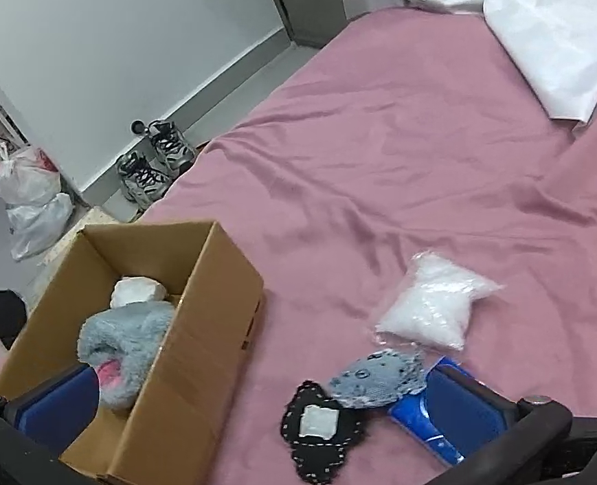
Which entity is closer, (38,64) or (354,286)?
(354,286)

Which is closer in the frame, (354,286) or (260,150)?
(354,286)

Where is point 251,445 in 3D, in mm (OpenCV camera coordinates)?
(-32, 142, 338)

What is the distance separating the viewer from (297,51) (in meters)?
1.692

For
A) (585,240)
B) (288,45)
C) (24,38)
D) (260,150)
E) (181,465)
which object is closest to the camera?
(181,465)

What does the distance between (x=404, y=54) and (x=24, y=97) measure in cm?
108.6

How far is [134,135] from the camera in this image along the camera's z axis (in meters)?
1.486

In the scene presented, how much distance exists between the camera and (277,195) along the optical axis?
489 mm

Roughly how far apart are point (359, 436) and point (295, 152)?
316 mm

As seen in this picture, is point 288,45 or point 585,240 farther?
point 288,45

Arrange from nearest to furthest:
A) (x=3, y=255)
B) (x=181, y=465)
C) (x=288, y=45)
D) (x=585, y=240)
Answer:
(x=181, y=465), (x=585, y=240), (x=3, y=255), (x=288, y=45)

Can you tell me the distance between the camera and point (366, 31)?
64.8 centimetres

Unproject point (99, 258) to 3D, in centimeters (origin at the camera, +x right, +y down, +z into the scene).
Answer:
(-17.9, 1.5, 43.9)

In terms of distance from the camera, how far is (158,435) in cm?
28.4

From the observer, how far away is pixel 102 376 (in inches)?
14.40

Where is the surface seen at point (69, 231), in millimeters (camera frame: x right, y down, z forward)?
(-666, -32, 1392)

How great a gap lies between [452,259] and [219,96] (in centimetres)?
139.1

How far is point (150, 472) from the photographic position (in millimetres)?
272

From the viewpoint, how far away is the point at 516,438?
77 mm

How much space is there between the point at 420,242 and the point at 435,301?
0.074m

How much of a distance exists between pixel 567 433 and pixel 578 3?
0.638 meters

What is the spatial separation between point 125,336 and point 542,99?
16.66 inches

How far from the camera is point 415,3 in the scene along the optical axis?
650 millimetres
